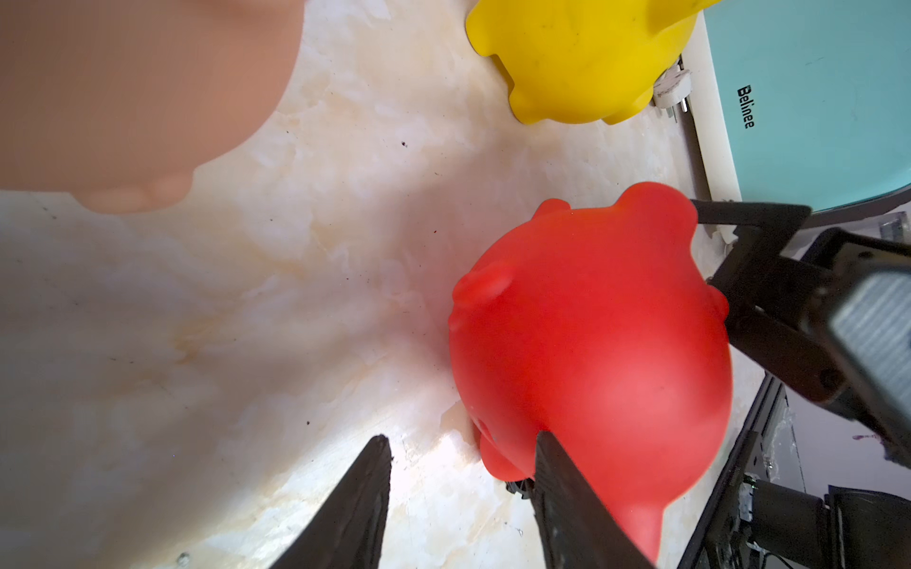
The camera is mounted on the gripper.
(1) how far is the hand from the red piggy bank at the finger tips
Solution: 4.8 centimetres.
